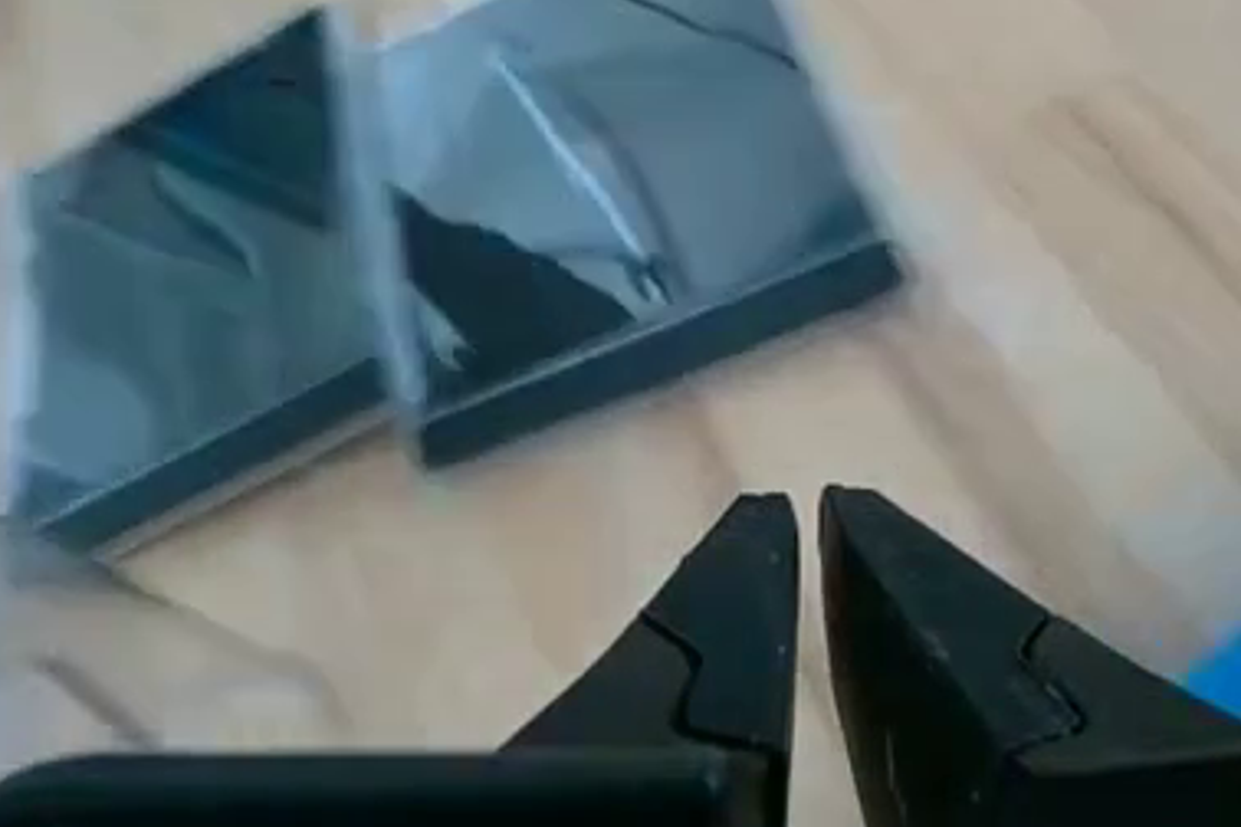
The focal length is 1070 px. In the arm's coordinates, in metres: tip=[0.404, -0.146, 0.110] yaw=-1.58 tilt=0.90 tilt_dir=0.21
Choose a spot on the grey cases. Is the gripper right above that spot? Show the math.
Grey cases: at (625, 218)
Going straight down, the gripper lands at: (911, 712)
Gap right in the picture ≈ -0.059 m
Gap up in the picture ≈ 0.121 m
Picture right, in the arm's axes = (cos(yaw), sin(yaw)) = (cos(-1.58), sin(-1.58)) = (-0.009, -1.000)
Picture up, in the arm's axes = (-sin(yaw), cos(yaw)) = (1.000, -0.009)
Move = gap right × picture right + gap up × picture up = -0.059 × (-0.009, -1.000) + 0.121 × (1.000, -0.009) = (0.122, 0.058) m
Target = tip + move = (0.404, -0.146) + (0.122, 0.058) = (0.526, -0.088) m
Length of the move = √(0.122² + 0.058²) = 0.135 m
Lined up (within 0.02 m)? 0.135 ≥ 0.02, so no
